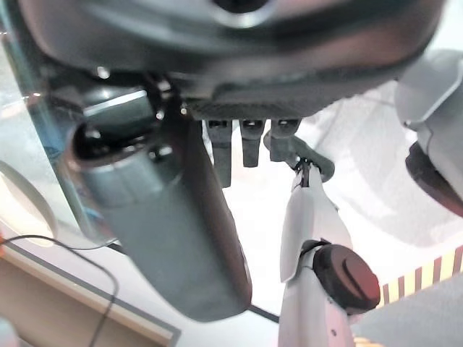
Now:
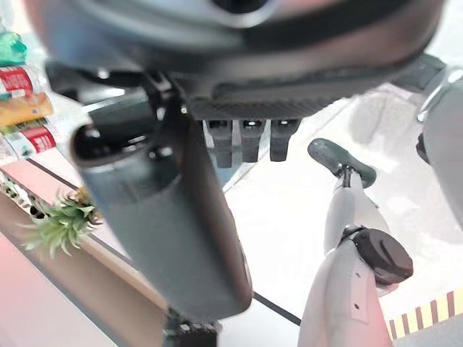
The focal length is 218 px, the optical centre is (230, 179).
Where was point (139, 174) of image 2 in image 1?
moved
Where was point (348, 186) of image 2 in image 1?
[307, 185]
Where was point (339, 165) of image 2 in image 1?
[297, 158]
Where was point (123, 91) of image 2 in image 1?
moved
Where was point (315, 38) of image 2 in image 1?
on the gripper
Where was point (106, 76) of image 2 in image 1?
on the gripper
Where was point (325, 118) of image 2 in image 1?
hidden
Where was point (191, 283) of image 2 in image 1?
moved
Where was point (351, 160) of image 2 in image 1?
[309, 153]
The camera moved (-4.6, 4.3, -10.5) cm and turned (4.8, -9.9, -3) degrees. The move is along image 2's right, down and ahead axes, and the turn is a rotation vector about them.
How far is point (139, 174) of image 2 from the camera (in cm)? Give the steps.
Same point in image 1: it moved, so can't triangulate
Depth ~ 5.4 cm
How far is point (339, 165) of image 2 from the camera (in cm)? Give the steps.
Same point in image 1: (297, 158)
Lens distortion: small
Without the rotation = (297, 158) rotated by (-4.8, 9.9, 3) degrees = (341, 180)
Parallax in y = 180 - 165 = 15 px
Pixels from centre = 180 - 179 = 1 px
Depth = (focal length * move down - pixels from centre * move ahead) / parallax = (218 * 4.3 - 1 * (-10.5)) / 15 = (937.4 - (-10.5)) / 15 = 947.9 / 15 = 63.2 cm
